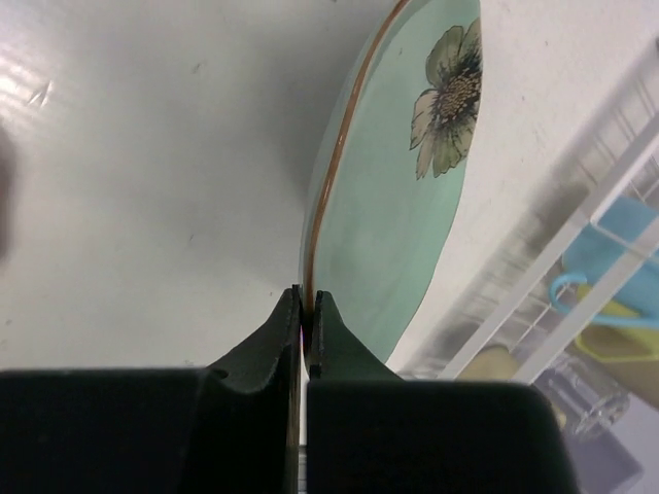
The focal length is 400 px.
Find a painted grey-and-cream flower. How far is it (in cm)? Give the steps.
Pixel: (445, 108)
Edge pixels: (435, 176), (460, 26)
Span in pixels = sqrt((460 - 435)**2 + (176 - 26)**2) = 152 px
True span ~ 8.0 cm
Distance from the camera = focal length * true span / span in pixels = 400 * 8.0 / 152 = 21.1 cm
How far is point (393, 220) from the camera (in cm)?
21.6
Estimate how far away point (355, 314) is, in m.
0.21
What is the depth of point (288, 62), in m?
0.22
